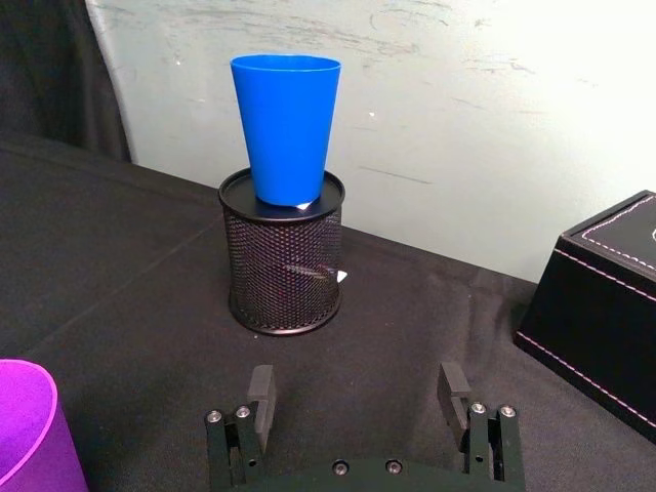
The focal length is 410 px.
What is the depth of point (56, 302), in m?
0.31
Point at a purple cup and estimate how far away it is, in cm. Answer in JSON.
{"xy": [39, 461], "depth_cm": 13.3}
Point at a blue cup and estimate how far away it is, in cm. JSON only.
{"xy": [285, 91], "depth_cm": 20.8}
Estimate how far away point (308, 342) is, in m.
0.29
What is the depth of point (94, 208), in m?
0.43
